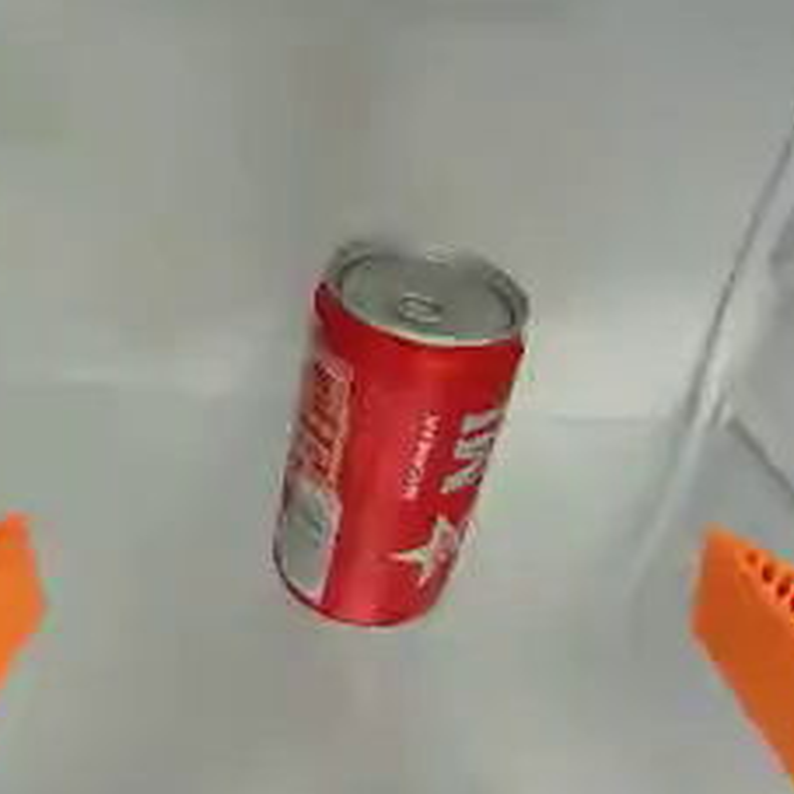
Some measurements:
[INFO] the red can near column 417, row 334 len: 11.1 cm
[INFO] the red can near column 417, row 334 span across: 5.5 cm
